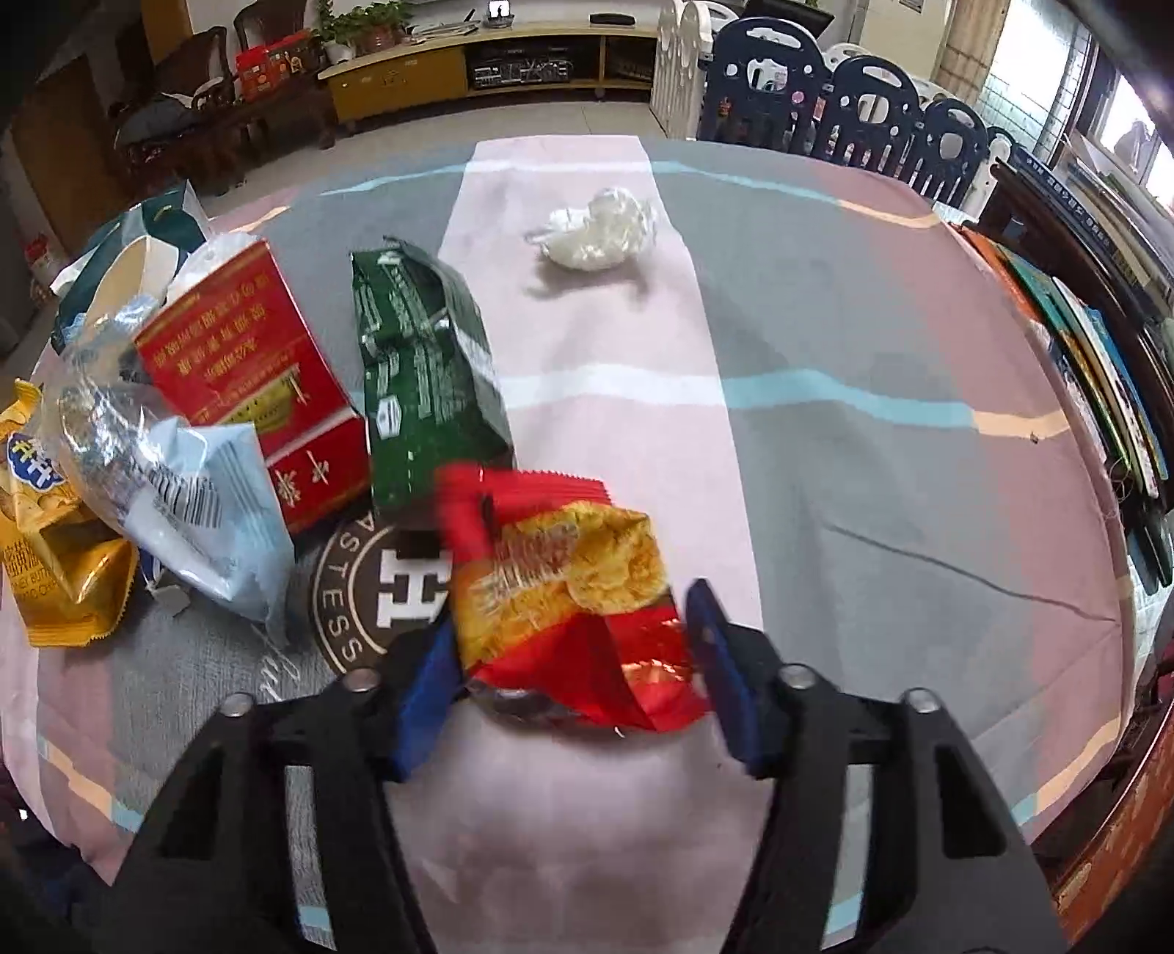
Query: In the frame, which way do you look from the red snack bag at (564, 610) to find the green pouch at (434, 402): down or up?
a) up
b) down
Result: a
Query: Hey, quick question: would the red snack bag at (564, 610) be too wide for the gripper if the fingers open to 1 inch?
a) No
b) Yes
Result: b
